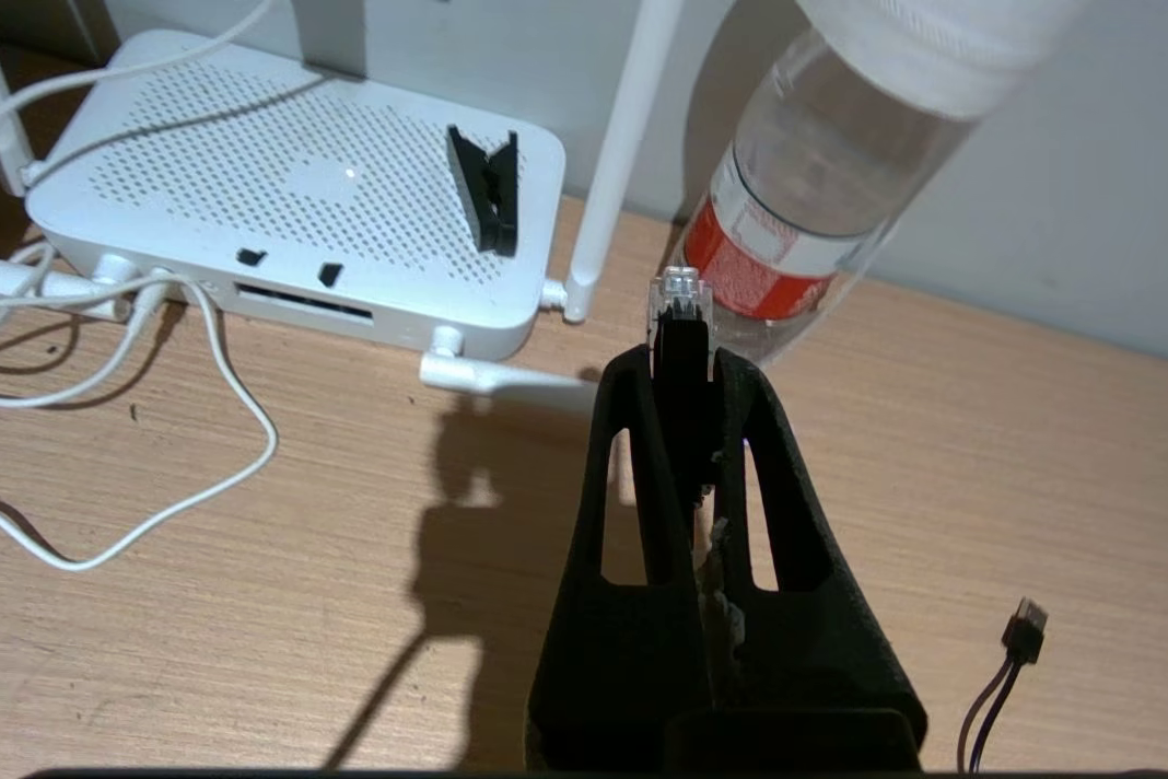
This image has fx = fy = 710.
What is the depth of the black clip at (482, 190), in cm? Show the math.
Real size ≈ 2.6 cm
Edges: (457, 190), (517, 190)
Size in the image = 517 − 457 = 60 px
Depth = focal length × real size ÷ size in the image = 710 × 2.6 ÷ 60 = 30.8 cm
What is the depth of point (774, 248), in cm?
25.7
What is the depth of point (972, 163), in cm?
34.7
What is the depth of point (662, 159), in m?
0.359
